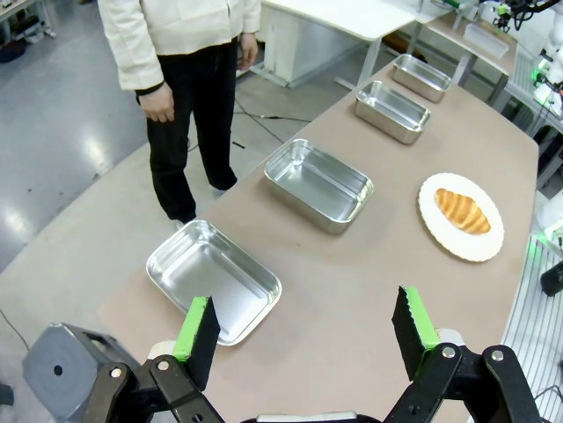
pixel column 204, row 233 distance to camera: 49.6 centimetres
distance from camera to pixel column 36, row 115: 189.9 centimetres
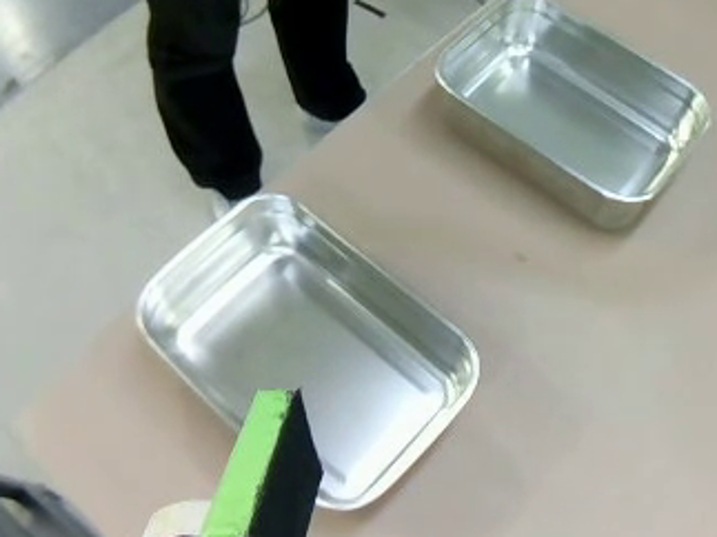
pixel column 183, row 391 distance to camera: 50.4 centimetres
distance from camera to pixel column 391, row 520: 46.4 centimetres
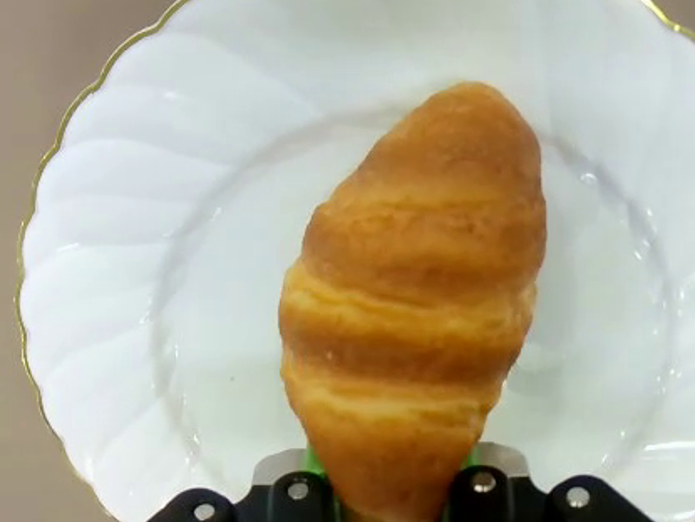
pixel column 201, row 12 distance to camera: 12.2 centimetres
distance from camera to pixel column 372, row 360: 11.1 centimetres
